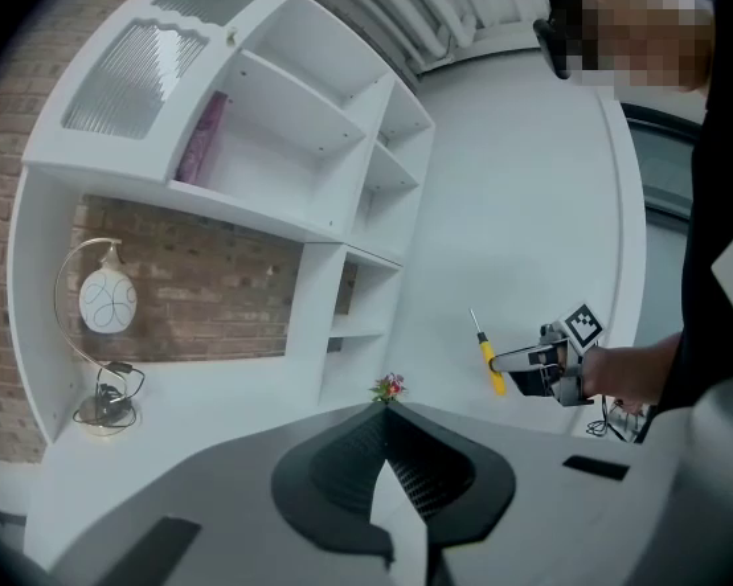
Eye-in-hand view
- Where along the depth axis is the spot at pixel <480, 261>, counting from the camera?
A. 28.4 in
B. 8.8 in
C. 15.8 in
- A. 28.4 in
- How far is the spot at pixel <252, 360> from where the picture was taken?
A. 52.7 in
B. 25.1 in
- B. 25.1 in
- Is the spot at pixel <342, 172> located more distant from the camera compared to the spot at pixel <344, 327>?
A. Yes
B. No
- B. No
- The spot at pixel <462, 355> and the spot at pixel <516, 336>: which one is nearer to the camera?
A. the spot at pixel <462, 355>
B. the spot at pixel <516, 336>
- B. the spot at pixel <516, 336>
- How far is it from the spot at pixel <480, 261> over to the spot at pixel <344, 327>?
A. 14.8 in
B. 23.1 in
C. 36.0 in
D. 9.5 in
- B. 23.1 in
